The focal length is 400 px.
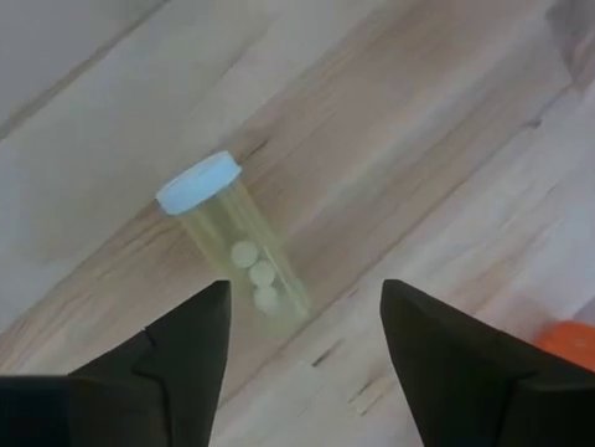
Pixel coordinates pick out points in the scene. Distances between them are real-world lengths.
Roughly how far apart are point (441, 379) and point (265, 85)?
10.5 cm

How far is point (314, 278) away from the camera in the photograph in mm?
160

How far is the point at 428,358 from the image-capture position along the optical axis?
0.083 m

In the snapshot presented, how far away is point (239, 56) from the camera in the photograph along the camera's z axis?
134 mm

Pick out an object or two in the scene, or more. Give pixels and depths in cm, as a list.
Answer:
- pale cap [198,183]: 11.3 cm
- yellowish bottle [241,253]: 14.6 cm

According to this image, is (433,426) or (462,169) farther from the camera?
(462,169)

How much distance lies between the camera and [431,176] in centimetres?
16.7

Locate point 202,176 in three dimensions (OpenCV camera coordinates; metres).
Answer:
(-0.027, -0.013, 0.114)

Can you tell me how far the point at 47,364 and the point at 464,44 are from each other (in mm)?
194

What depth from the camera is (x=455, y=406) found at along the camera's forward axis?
0.074 metres

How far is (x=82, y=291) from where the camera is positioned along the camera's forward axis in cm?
13.3

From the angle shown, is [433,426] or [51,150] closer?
[433,426]

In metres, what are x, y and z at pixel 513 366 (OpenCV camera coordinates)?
(0.033, 0.022, 0.063)

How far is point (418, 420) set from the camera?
8.8 cm

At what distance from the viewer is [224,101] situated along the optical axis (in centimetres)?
13.5

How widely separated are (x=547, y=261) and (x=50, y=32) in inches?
8.68

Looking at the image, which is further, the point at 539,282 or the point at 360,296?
the point at 539,282

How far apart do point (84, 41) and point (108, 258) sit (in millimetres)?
70
